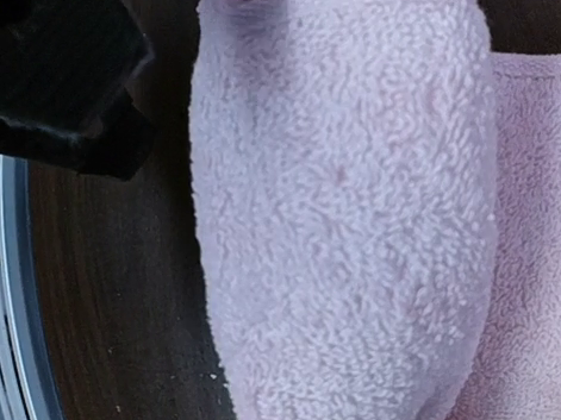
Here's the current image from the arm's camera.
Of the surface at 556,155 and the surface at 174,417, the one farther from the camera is the surface at 174,417.
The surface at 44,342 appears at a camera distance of 19.7 centimetres.
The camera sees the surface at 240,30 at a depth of 6.4 centimetres.
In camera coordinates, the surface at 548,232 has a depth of 8.0 centimetres.
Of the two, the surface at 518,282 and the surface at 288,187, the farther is the surface at 518,282.
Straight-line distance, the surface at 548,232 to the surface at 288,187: 6.5 centimetres.
